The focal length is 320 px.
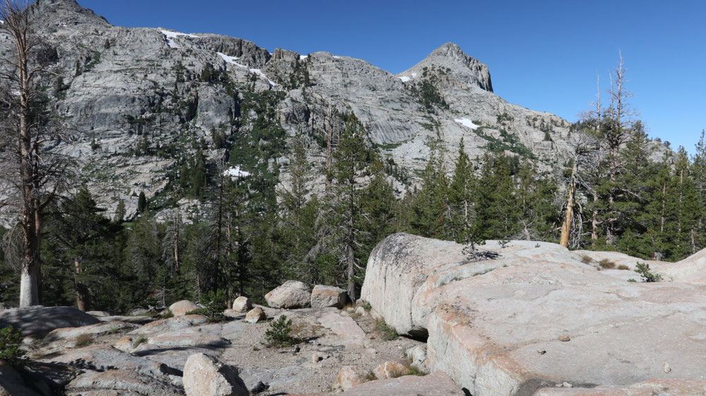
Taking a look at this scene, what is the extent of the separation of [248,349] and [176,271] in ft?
118

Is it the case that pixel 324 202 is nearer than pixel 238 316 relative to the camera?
No

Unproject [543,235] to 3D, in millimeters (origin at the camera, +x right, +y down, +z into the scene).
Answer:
(17444, 3398, 29656)

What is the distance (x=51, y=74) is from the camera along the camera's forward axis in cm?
1338

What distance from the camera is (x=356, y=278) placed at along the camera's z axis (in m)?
20.7

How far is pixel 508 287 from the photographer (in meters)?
9.23

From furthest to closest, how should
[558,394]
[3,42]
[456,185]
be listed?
[456,185]
[3,42]
[558,394]

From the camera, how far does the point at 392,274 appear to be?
46.1ft

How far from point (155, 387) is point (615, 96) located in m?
31.1

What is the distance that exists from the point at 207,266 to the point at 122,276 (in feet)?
49.3

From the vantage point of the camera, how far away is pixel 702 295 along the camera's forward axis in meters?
7.57

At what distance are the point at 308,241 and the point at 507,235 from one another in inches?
856

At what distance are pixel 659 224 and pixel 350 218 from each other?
3055cm

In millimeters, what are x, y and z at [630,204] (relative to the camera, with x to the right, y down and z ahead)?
(20841, 503, 24266)

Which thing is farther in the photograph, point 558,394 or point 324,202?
point 324,202

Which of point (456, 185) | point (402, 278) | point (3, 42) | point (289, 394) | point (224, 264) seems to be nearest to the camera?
point (289, 394)

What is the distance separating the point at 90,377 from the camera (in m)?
6.86

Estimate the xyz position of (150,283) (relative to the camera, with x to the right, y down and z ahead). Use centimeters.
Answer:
(-2681, 1133, 4272)

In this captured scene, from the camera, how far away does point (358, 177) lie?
21891 millimetres

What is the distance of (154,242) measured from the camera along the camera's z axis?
48.9 meters

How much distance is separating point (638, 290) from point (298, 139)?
37.1m

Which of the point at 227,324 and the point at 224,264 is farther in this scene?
the point at 224,264

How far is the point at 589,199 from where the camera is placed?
2652 cm
